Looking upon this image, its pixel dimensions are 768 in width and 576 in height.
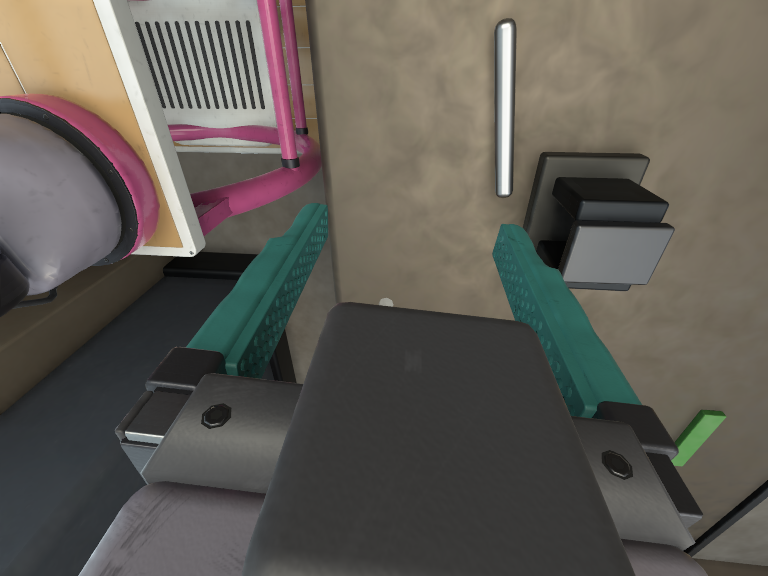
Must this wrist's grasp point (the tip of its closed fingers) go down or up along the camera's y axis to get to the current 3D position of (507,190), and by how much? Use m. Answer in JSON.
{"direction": "up", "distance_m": 0.116}

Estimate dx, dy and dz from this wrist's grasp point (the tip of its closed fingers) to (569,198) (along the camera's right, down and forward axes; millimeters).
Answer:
(223, -86, 272)

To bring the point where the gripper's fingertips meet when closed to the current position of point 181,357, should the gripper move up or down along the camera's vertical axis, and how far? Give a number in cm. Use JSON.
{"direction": "down", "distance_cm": 4.4}

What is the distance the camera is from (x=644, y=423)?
0.243ft

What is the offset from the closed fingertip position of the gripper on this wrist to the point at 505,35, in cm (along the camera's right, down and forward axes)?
(13.1, -27.2, 24.2)

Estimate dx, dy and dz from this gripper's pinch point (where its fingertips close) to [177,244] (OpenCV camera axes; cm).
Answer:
(-27.3, -2.7, 26.6)

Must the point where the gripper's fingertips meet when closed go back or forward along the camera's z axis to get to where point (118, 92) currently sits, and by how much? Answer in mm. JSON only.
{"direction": "forward", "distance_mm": 174}

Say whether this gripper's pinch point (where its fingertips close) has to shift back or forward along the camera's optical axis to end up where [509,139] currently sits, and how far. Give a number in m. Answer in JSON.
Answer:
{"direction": "forward", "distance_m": 0.304}

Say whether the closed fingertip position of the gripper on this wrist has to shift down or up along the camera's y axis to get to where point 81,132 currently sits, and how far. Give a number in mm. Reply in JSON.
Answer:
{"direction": "up", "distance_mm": 120}

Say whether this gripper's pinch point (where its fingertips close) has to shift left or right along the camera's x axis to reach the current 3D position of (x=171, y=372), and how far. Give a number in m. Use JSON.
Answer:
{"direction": "left", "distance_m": 0.059}

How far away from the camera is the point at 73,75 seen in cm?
33.5

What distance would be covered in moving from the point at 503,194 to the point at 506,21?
20.8 centimetres

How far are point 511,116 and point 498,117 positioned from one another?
0.054 feet

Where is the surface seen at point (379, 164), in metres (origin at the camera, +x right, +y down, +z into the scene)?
(-0.007, -0.191, 0.530)

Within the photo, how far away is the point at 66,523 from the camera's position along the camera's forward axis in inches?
28.94

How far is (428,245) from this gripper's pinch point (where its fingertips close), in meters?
0.440

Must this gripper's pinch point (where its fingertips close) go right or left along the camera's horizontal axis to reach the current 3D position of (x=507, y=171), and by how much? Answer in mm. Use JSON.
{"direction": "right", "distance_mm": 164}

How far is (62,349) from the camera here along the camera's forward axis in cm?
108.3

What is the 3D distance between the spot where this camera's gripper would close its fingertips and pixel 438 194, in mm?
407
